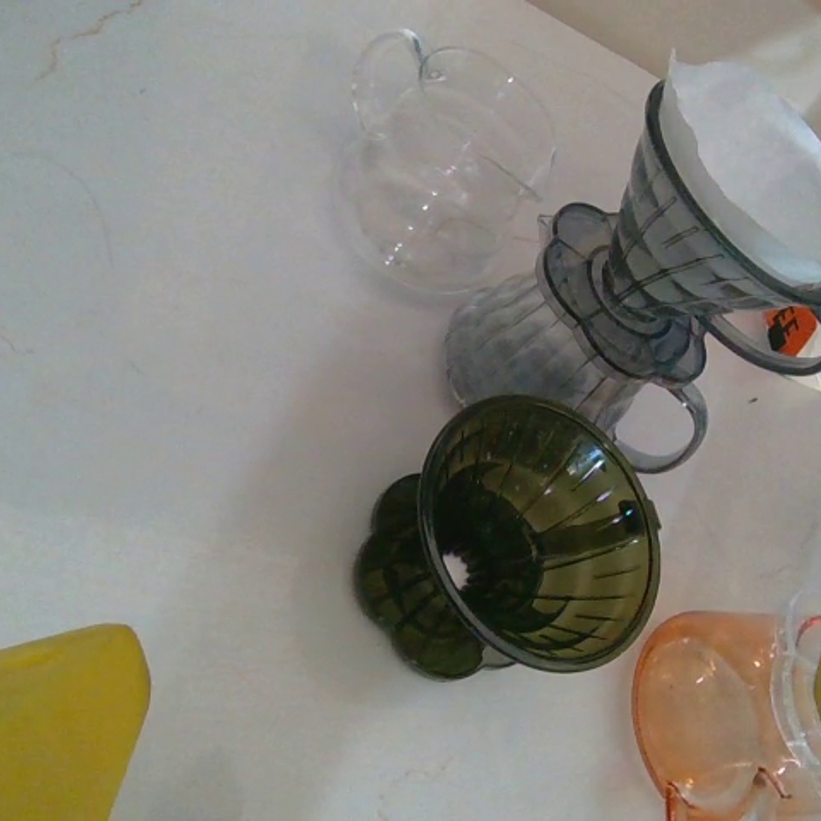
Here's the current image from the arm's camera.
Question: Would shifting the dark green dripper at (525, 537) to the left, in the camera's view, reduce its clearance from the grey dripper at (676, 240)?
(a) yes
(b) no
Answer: (b) no

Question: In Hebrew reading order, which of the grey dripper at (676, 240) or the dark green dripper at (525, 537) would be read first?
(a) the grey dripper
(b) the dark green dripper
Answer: (a) the grey dripper

